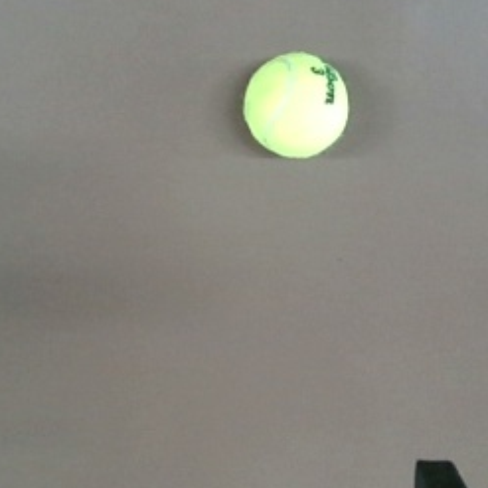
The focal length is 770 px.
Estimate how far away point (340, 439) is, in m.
0.584
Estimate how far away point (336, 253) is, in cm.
55.3
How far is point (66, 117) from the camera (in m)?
0.536
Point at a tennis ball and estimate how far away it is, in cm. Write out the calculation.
Pixel: (295, 99)
Edges: (295, 52), (295, 157)
Apparent size = 157 - 52 = 105 px
Real size ~ 6.7 cm
Depth = focal length * real size / apparent size = 770 * 6.7 / 105 = 49.1 cm
